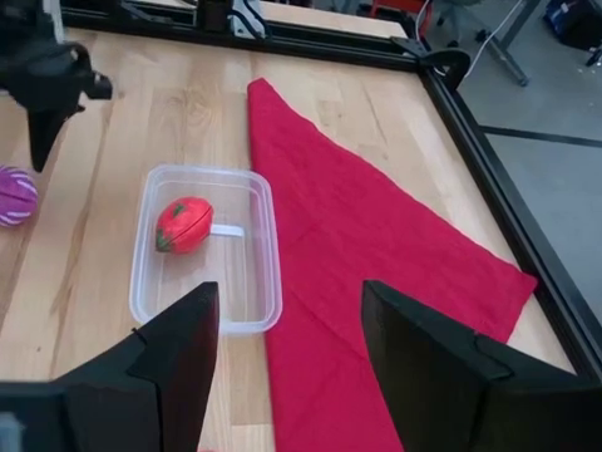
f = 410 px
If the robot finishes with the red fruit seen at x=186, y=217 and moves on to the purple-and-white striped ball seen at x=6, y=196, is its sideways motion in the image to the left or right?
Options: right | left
left
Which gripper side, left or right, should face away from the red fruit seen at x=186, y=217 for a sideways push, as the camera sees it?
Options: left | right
right
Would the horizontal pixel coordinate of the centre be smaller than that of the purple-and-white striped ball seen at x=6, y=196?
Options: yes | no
no
